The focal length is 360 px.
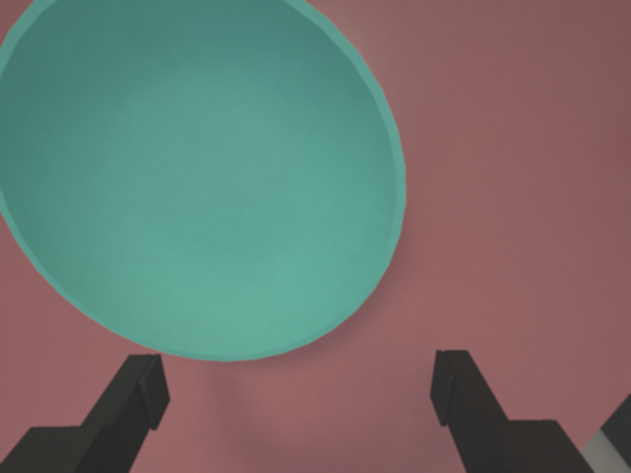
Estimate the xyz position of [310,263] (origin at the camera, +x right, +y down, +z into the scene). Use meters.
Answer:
(-0.002, 0.012, 0.155)

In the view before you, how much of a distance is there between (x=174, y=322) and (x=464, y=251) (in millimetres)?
132

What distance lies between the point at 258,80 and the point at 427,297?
12.0cm

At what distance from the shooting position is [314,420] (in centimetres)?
21.0

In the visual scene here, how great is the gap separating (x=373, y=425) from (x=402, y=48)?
0.640 ft

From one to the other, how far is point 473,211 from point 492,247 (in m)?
0.02

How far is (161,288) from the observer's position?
15.9 cm

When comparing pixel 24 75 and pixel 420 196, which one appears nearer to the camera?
pixel 24 75

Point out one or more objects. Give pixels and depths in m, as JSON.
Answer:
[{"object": "bowl", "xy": [198, 169], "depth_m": 0.144}]

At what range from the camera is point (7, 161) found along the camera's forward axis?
12.3 cm

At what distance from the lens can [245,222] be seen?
153mm

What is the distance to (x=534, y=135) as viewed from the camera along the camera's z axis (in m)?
0.14

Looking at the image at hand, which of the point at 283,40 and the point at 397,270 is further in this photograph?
the point at 397,270

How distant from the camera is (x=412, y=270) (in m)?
0.17

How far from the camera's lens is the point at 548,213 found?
5.99 inches

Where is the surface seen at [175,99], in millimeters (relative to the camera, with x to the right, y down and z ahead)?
(-52, -50, 133)

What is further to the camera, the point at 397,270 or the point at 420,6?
the point at 397,270

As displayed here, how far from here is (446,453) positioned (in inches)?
8.67
